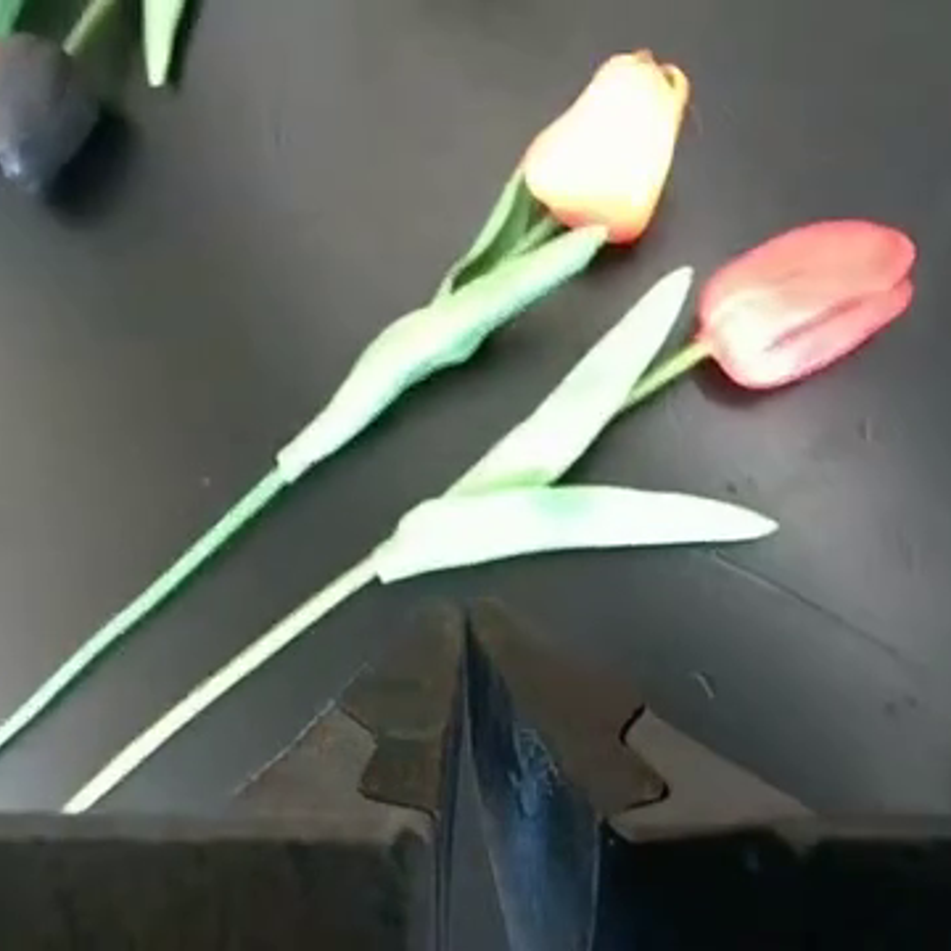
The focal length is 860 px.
- If this photo were flipped left to right, which half would the red tulip located at (x=796, y=302) appear in, left or right?
= left
- Going to the red tulip located at (x=796, y=302) and then back again, does the gripper move rightward first, in the camera's view?
= yes
